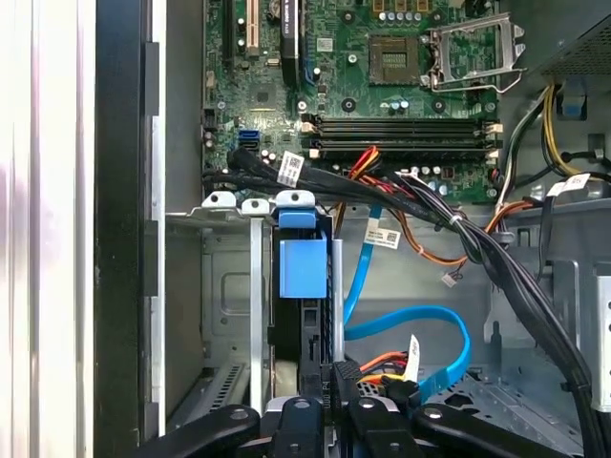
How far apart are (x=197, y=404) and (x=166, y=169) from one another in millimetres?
156

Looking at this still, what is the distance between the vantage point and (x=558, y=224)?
0.238m

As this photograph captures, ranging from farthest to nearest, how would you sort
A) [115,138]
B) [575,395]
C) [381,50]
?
[381,50]
[575,395]
[115,138]

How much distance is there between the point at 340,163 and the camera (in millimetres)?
309

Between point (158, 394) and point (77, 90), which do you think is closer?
point (158, 394)

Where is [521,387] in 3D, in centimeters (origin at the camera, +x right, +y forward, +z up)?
(16.8, 28.9, -11.9)

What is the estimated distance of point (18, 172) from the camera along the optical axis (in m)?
0.329

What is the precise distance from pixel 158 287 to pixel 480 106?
11.48 inches

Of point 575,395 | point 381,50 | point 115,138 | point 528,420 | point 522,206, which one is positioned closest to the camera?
point 115,138

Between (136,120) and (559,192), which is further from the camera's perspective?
(559,192)

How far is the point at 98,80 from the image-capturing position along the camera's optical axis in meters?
0.153

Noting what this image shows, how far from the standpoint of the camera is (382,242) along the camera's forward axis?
0.272 metres

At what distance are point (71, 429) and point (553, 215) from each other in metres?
0.415

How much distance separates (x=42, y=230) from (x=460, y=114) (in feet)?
1.225

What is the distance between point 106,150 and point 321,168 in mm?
185

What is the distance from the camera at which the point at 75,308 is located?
12.94 inches

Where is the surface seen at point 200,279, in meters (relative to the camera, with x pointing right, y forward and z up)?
(-0.085, 0.317, -0.038)

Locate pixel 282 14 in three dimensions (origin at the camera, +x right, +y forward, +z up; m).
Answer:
(-0.014, 0.247, 0.144)

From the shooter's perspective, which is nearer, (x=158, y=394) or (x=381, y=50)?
(x=158, y=394)

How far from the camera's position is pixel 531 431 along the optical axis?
21.8 centimetres

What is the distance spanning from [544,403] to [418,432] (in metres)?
0.214

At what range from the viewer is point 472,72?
0.303 metres

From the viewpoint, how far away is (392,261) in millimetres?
327
